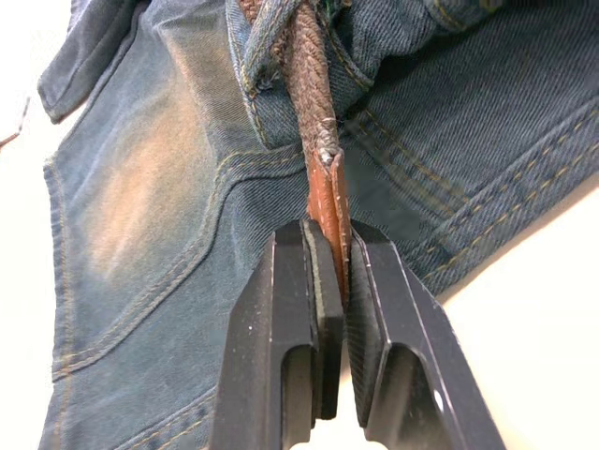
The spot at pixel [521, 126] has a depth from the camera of 10.2 centimetres.
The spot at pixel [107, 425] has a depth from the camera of 18.4 centimetres.
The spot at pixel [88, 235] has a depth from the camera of 26.7 centimetres.
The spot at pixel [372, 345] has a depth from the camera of 6.4 centimetres.
